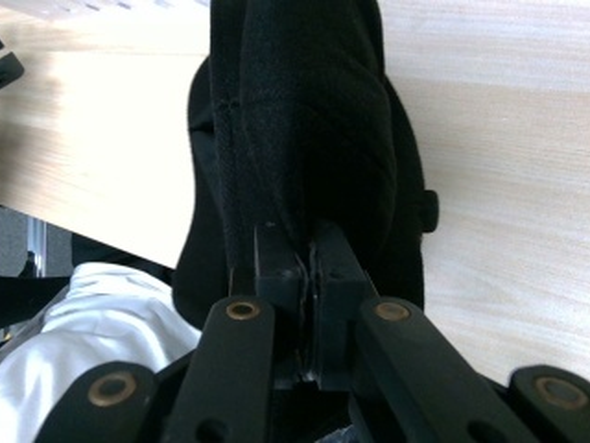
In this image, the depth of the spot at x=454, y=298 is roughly 11.4 inches.
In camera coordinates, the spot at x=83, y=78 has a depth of 15.2 inches.
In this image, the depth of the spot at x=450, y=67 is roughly 10.3 inches.
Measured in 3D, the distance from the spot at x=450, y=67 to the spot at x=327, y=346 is 9.3 inches.
